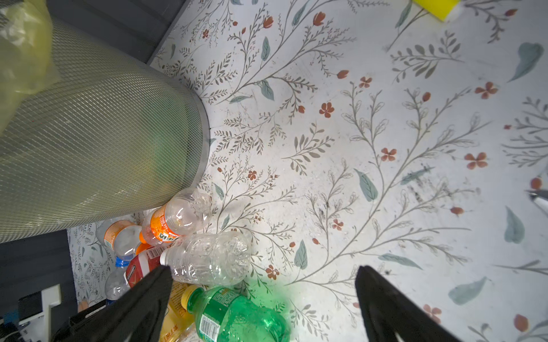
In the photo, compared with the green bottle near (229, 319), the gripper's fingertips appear higher.
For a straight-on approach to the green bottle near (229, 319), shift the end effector 41 millimeters to the left and 176 millimeters down.
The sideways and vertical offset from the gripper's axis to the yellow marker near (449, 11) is 160 millimeters to the right and 125 millimeters up.
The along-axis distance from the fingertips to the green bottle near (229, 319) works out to 71 millimeters.
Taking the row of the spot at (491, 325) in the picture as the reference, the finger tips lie above it.
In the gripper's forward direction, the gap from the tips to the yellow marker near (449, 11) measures 138 millimeters.
